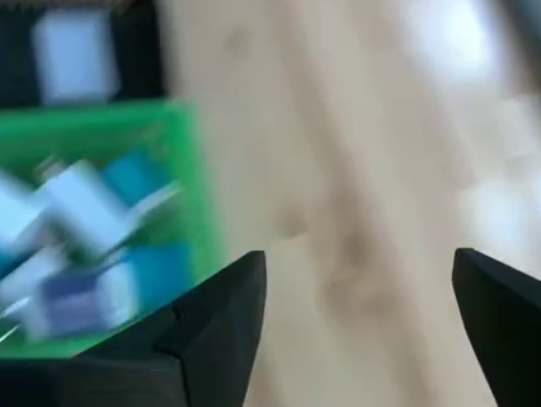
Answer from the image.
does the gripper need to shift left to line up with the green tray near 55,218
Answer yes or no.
Yes.
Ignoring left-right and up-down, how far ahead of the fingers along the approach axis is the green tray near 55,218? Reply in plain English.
The gripper's remaining advance to be level with the green tray near 55,218 is 9.4 cm.
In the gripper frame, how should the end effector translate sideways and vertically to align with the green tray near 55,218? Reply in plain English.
The sideways and vertical offset from the gripper's axis to the green tray near 55,218 is 14.9 cm to the left and 2.4 cm down.
